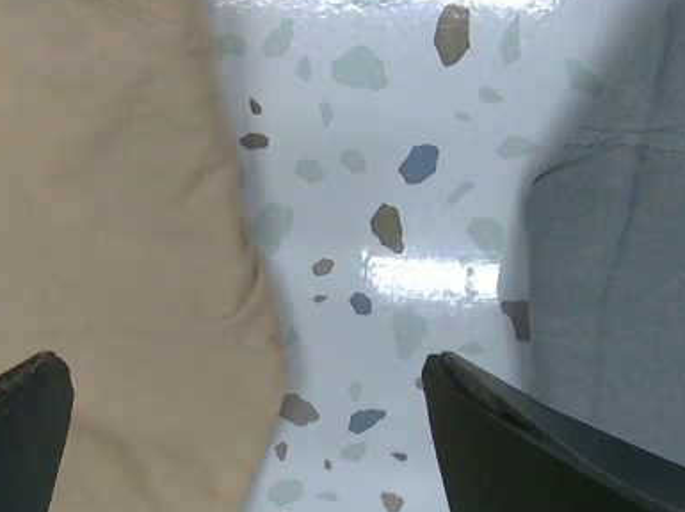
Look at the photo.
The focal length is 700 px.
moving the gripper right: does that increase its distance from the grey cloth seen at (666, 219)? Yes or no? no
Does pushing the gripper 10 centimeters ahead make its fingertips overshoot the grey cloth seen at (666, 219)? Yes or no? yes
